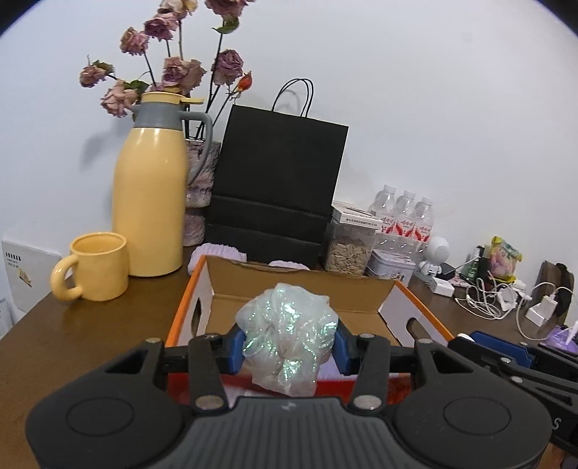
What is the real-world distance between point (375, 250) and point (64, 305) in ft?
2.119

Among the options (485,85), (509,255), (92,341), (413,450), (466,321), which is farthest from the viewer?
(509,255)

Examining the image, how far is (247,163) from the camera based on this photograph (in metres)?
0.518

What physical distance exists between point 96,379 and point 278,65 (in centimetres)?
69.1

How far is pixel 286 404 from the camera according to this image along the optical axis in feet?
0.195

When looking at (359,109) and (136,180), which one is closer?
(136,180)

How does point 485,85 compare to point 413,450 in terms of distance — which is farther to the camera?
point 485,85

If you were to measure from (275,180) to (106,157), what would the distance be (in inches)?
19.22

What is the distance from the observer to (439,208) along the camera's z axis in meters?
0.685

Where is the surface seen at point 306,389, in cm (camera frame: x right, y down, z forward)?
(0.8, 6.2, 11.9)

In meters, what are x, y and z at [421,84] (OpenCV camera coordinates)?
(0.359, -0.479, 0.550)

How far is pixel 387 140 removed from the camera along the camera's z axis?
0.611m

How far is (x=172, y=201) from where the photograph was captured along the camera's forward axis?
1.310ft

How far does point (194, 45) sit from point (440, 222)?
2.741ft

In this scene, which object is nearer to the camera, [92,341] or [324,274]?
[92,341]

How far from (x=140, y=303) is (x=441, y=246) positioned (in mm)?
714

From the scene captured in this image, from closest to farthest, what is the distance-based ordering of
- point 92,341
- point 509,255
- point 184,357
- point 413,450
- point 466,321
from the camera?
point 413,450 → point 184,357 → point 92,341 → point 466,321 → point 509,255

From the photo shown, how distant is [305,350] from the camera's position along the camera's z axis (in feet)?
0.398

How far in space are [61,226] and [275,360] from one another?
892 millimetres

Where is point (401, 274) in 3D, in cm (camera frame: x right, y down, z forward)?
(26.7, 3.4, 60.2)

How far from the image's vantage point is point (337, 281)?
1.390 feet

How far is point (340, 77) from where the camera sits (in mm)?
544

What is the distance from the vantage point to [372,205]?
0.665 metres
